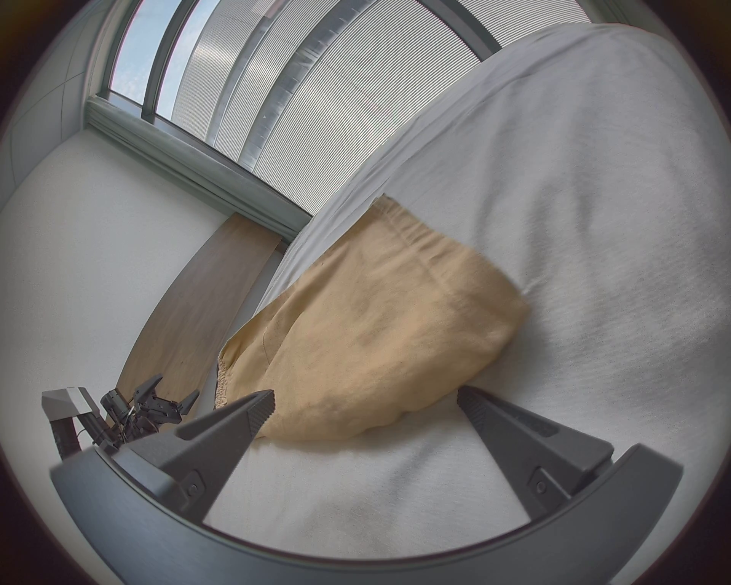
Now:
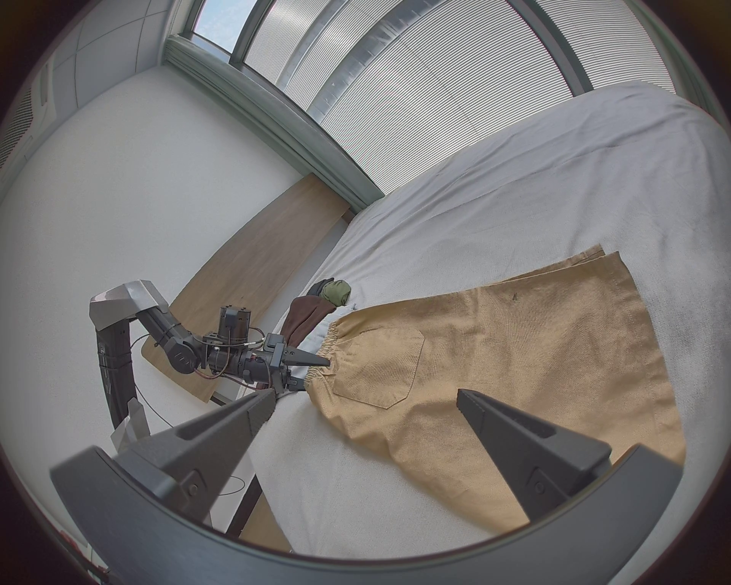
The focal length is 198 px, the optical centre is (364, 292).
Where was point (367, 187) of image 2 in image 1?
[295, 215]
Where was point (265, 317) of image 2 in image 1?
[209, 377]
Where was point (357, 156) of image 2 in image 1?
[277, 185]
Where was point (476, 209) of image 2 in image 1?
[365, 211]
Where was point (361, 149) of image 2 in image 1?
[279, 177]
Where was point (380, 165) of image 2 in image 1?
[301, 188]
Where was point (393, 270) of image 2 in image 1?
hidden
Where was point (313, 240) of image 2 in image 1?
[246, 284]
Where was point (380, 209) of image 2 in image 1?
[305, 235]
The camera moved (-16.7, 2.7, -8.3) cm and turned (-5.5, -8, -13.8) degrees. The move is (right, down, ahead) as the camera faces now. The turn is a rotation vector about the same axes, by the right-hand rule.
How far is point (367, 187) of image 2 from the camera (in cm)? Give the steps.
In image 1: (295, 215)
Lens distortion: too large to triangulate
Depth ≈ 125.4 cm
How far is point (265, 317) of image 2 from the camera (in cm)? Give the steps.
In image 1: (209, 377)
Lens distortion: too large to triangulate
Depth ≈ 94.8 cm
